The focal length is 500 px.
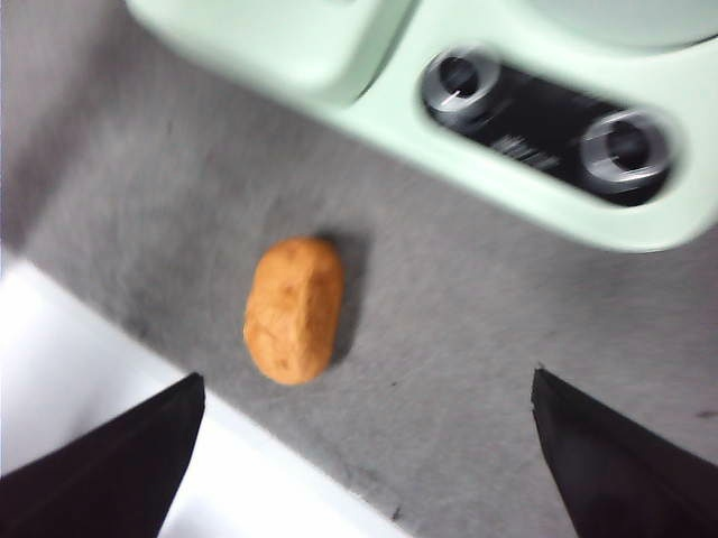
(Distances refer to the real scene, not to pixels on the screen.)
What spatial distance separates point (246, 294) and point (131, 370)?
0.11 meters

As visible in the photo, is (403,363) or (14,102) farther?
(14,102)

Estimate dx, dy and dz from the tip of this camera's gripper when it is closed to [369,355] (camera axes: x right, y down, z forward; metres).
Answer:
(0.000, 0.028, 0.205)

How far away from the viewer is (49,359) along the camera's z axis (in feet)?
1.32

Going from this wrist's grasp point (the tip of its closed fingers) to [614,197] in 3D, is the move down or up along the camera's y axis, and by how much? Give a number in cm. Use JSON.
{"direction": "up", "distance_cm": 6.3}

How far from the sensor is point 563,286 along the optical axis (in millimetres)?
298

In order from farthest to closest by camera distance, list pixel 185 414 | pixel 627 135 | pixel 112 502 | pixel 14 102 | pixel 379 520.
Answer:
pixel 14 102 > pixel 379 520 > pixel 627 135 > pixel 185 414 > pixel 112 502

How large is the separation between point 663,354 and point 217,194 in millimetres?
305

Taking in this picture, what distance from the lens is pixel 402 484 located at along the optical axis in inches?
12.44

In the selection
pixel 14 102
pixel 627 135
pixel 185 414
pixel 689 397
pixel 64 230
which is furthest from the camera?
pixel 14 102

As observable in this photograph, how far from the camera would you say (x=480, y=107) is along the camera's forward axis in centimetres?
25.2

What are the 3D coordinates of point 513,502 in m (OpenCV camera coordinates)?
(0.085, 0.138, 0.297)

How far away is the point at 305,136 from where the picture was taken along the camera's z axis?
35.3 cm

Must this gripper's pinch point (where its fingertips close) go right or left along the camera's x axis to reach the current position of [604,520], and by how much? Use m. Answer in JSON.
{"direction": "right", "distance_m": 0.042}

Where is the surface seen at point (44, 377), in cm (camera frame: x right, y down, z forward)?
(-25.7, 8.7, 40.3)

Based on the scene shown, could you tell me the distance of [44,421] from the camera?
399 mm

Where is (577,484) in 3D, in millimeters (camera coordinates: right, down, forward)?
(41, 43, 101)

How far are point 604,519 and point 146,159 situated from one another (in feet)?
1.27

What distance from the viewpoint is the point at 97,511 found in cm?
8.2

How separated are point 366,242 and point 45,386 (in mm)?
285

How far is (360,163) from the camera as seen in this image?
1.117ft

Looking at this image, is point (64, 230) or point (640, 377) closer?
point (640, 377)

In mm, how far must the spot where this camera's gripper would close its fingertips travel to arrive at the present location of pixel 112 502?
59

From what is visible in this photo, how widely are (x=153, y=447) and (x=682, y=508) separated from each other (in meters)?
0.09

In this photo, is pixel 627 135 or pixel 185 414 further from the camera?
pixel 627 135

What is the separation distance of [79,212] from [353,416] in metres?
0.27

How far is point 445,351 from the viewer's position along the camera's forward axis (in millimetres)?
315
